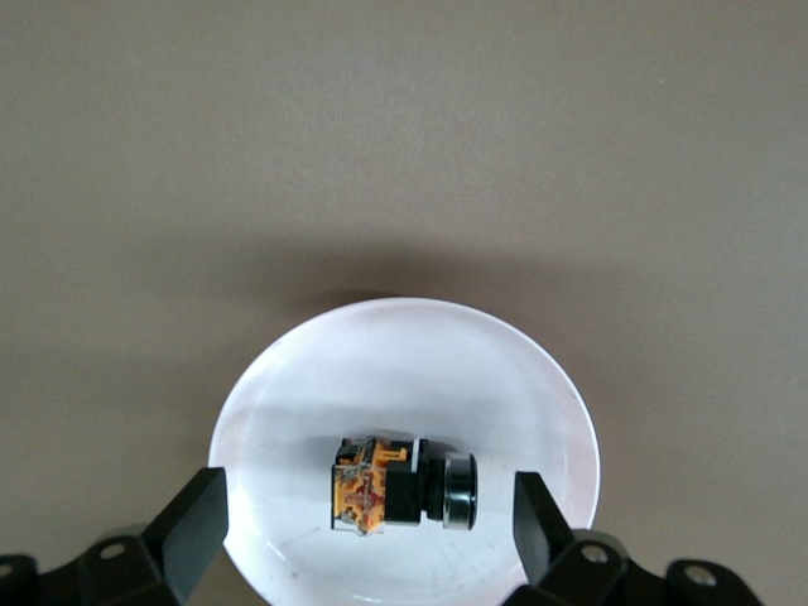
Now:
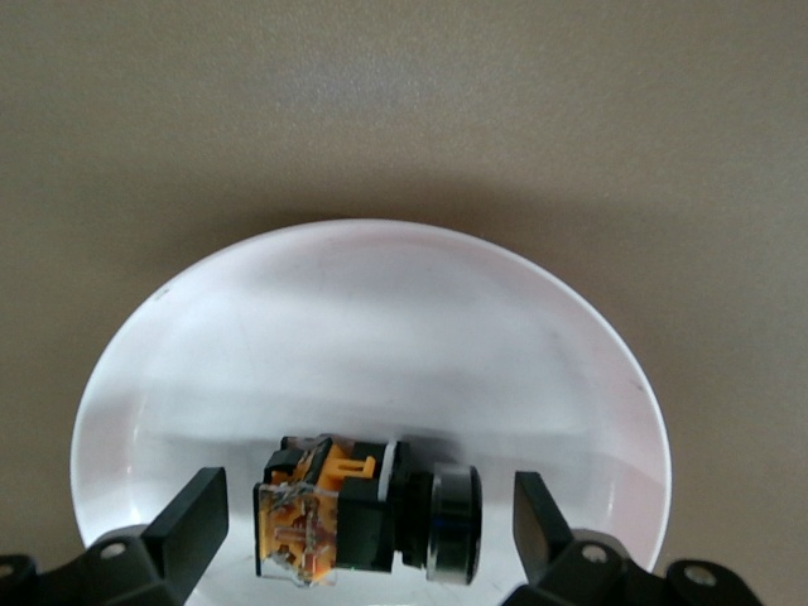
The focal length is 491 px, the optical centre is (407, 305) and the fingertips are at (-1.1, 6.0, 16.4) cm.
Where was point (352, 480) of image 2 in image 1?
[393, 462]
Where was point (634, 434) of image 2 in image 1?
[574, 430]
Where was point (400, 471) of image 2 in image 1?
[424, 455]
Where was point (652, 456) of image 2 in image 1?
[586, 443]
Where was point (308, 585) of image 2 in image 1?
[365, 534]
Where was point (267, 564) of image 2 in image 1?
[338, 521]
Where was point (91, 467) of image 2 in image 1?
[221, 456]
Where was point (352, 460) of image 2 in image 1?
[391, 451]
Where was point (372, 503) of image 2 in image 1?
[408, 474]
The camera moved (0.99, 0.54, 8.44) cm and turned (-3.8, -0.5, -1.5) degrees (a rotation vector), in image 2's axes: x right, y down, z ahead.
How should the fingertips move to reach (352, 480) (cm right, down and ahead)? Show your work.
Same point in image 1: (393, 462)
Lens distortion: small
Without the rotation = (393, 462) rotated by (3.8, 0.5, 1.5) degrees = (394, 426)
Parallax in y = 426 - 480 = -54 px
Pixels from centre = 426 - 305 = 121 px
Depth = (focal length * move down - pixels from centre * move ahead) / parallax = (491 * 0.54 - 121 * 8.44) / (-54) = (265.14 - 1021.24) / (-54) = -756.1 / (-54) = 14.0 cm
Right of the camera = (x - centre x) * depth / focal length = (352 - 407) * 14.0 / 491 = -1.6 cm
Down from the camera = (y - centre y) * depth / focal length = (480 - 305) * 14.0 / 491 = 5.0 cm
Offset = (right, down, depth) - fingertips = (-1.6, 5.0, 14.0) - (-1.1, 6.0, 16.4) = (-0.5, -1.0, -2.4) cm
Between the fingers? maybe
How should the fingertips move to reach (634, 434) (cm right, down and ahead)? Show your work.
Same point in image 1: (574, 430)
Lens distortion: small
Without the rotation = (574, 430) rotated by (3.8, 0.5, 1.5) degrees = (573, 400)
Parallax in x = 573 - 634 = -61 px
Pixels from centre = 573 - 407 = 166 px
Depth = (focal length * move right - pixels from centre * move ahead) / parallax = (491 * 0.99 - 166 * 8.44) / (-61) = (486.09 - 1401.04) / (-61) = -914.95 / (-61) = 15.0 cm
Right of the camera = (x - centre x) * depth / focal length = (634 - 407) * 15.0 / 491 = 6.9 cm
Down from the camera = (y - centre y) * depth / focal length = (434 - 305) * 15.0 / 491 = 3.9 cm
Offset = (right, down, depth) - fingertips = (6.9, 3.9, 15.0) - (-1.1, 6.0, 16.4) = (8.0, -2.1, -1.4) cm
Between the fingers? no
